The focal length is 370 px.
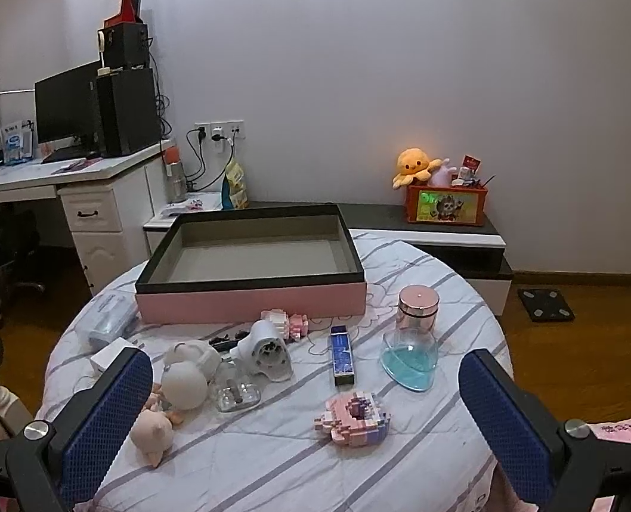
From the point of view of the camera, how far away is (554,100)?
4.305ft

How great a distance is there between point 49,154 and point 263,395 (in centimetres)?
215.1

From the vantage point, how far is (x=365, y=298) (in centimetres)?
43.7

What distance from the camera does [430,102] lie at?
1.429 metres

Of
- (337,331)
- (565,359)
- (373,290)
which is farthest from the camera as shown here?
(565,359)

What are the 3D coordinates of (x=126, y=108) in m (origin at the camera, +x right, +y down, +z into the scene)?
(-0.788, -0.615, 1.306)

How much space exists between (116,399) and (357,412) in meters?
0.244

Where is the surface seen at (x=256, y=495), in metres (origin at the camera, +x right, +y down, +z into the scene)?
(-0.044, 0.183, 0.236)

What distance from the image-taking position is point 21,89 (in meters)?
1.580

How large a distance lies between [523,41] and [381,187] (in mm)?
971

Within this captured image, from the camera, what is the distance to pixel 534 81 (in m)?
1.297

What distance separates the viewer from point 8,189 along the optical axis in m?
1.264

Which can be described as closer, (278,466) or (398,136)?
(278,466)

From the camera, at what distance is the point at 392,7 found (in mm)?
1259

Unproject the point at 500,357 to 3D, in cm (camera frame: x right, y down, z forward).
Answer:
(20.6, 11.3, 36.1)

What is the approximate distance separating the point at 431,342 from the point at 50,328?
179.3cm

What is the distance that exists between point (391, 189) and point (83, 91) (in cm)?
157.0

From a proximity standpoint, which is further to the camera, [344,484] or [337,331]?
[337,331]

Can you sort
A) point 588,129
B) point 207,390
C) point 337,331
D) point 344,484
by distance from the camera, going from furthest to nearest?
point 588,129 → point 337,331 → point 207,390 → point 344,484

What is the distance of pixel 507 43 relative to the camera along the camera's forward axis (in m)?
1.244

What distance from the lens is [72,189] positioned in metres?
1.215

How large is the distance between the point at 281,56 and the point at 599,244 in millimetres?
1881

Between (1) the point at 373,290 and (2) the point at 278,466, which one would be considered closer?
(2) the point at 278,466
